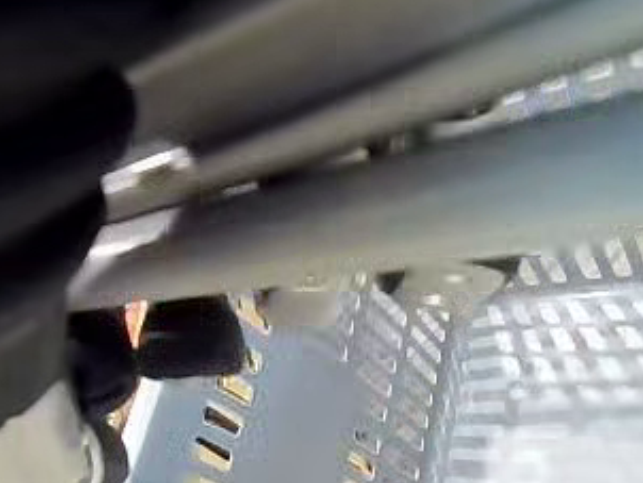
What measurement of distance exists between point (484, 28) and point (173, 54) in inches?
1.03

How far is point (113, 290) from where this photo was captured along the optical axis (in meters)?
0.081

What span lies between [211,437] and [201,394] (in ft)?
0.048

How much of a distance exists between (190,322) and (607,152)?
8.0 cm

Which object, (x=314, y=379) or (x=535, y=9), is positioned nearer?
(x=535, y=9)

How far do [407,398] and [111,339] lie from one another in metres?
0.229

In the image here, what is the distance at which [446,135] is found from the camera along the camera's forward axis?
6.7cm

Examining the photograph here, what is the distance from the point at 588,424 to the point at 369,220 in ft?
0.894

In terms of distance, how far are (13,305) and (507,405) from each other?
29.2 cm

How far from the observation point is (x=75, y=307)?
0.274 feet

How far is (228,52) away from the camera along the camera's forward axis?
6.1cm

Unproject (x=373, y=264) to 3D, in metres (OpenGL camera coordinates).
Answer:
(0.005, -0.003, -0.068)

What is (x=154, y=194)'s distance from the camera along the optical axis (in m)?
0.075

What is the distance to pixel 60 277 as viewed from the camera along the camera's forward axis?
6.2 cm

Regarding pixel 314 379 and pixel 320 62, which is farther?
pixel 314 379

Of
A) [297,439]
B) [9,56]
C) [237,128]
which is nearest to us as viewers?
[9,56]

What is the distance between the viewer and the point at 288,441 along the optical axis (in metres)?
0.234

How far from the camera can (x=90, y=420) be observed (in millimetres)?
95

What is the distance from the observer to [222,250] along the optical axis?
73mm

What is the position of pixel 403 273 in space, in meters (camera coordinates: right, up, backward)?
(0.012, -0.005, -0.104)

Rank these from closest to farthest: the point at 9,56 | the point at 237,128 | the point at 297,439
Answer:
the point at 9,56 → the point at 237,128 → the point at 297,439

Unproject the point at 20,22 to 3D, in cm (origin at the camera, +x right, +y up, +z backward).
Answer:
(-2.2, 1.6, -4.7)

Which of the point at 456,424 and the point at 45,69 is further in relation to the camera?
the point at 456,424
